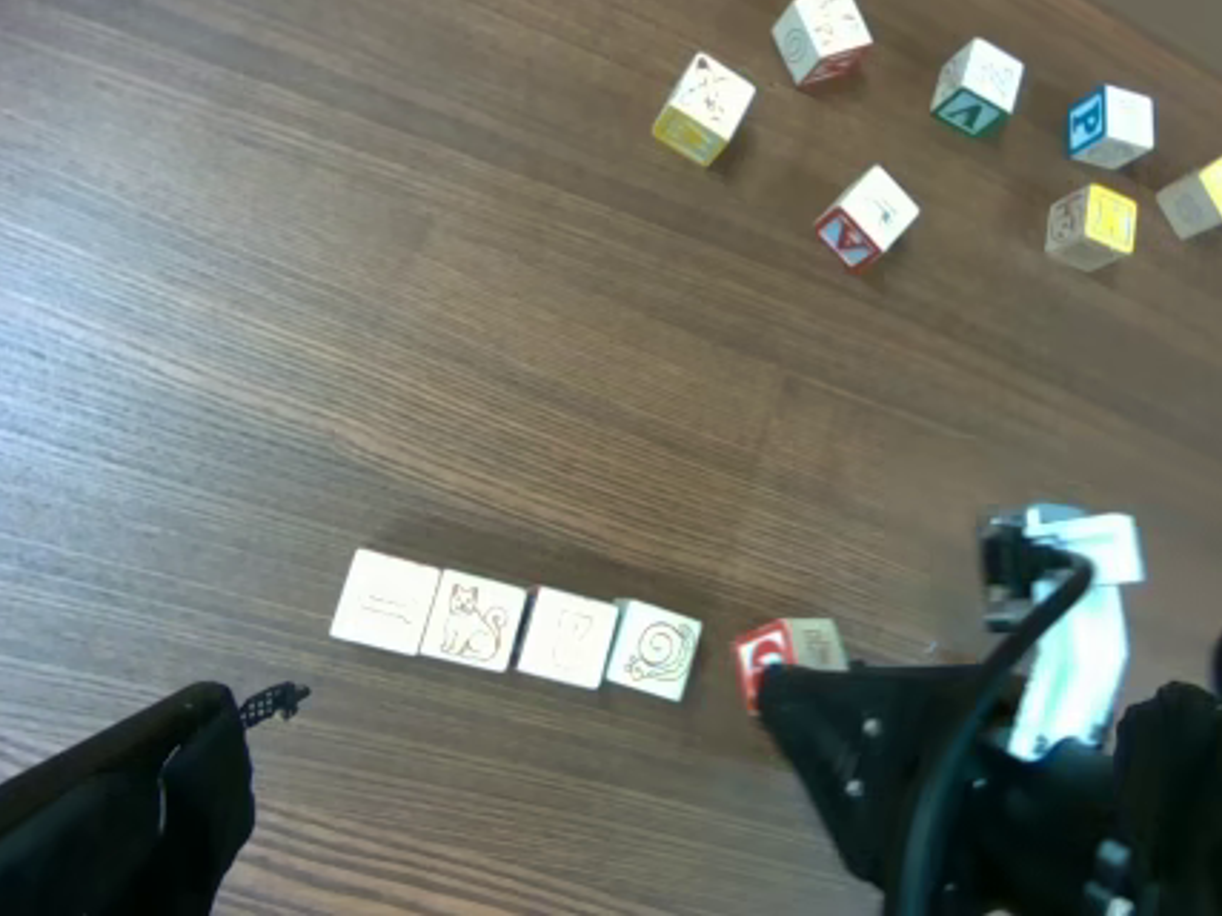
The yellow cube located at x=1091, y=218 less wide than 3 cm?
Answer: no
Jaw opening for the green-marked cube located at x=977, y=84?
Answer: 3.9 cm
Find the distance between the green-marked cube located at x=977, y=84 and the yellow cube located at x=1091, y=218.
Answer: 8.6 cm
Tell me the distance between the camera and the yellow cube located at x=1091, y=218.
Answer: 45.2 cm
